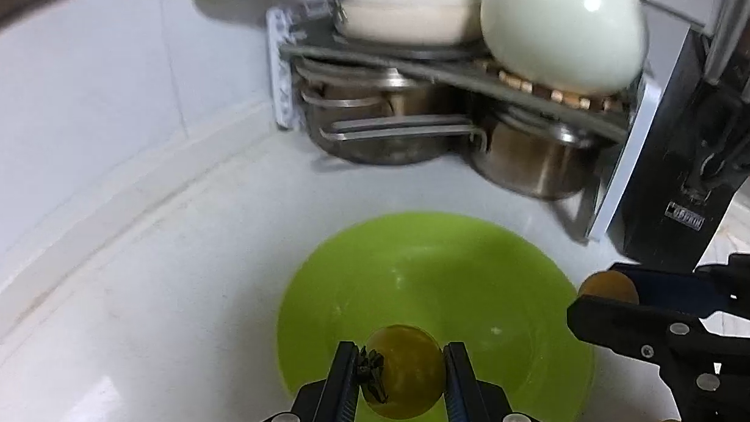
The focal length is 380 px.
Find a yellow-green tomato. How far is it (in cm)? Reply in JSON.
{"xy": [405, 374], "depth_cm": 10.2}
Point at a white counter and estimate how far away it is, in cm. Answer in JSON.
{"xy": [100, 331], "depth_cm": 23.2}
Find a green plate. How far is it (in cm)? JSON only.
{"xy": [436, 283], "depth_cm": 28.7}
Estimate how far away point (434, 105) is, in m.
0.36
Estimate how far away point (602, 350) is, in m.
0.25
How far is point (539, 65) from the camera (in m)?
0.25
